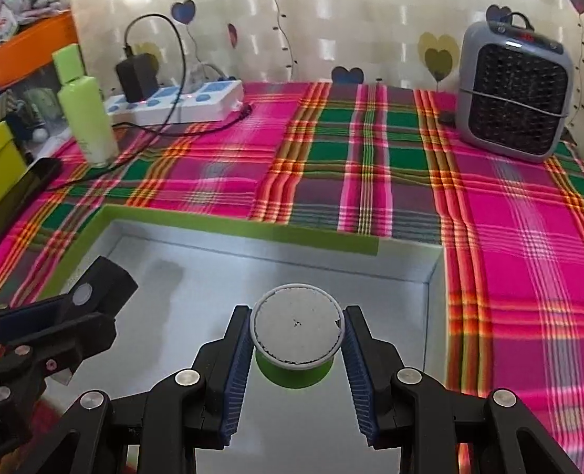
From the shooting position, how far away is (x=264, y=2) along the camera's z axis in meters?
0.369

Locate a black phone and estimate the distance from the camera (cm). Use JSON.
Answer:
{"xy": [18, 202], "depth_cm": 29.5}

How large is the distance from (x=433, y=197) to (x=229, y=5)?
403 millimetres

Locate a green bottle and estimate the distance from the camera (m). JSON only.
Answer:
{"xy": [83, 105], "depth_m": 0.280}

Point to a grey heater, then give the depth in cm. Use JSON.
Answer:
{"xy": [513, 97], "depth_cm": 22.4}

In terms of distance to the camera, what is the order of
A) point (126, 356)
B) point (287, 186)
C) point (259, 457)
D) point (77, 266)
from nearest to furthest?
point (259, 457), point (126, 356), point (77, 266), point (287, 186)

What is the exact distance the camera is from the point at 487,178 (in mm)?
251

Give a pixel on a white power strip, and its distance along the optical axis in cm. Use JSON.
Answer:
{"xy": [207, 110], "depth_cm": 35.8}

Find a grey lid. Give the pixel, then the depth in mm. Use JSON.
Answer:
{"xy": [294, 330], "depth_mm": 108}

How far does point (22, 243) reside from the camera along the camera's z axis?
0.260 metres

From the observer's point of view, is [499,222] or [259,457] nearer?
[259,457]

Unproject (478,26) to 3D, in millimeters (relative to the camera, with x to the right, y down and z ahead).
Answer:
(167, -188, 208)

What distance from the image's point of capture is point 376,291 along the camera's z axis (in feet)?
0.612

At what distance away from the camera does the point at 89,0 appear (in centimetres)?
35.9

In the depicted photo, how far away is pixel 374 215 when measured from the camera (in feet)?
0.753

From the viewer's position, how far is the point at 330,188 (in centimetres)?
25.5

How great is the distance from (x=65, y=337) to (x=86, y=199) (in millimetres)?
240

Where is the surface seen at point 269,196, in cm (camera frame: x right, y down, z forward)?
(-1.8, -3.3, 25.6)

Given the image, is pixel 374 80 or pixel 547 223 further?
pixel 374 80

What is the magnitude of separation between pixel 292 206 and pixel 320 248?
0.221ft

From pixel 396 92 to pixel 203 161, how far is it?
0.266 metres

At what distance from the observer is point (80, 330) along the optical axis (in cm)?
11.1
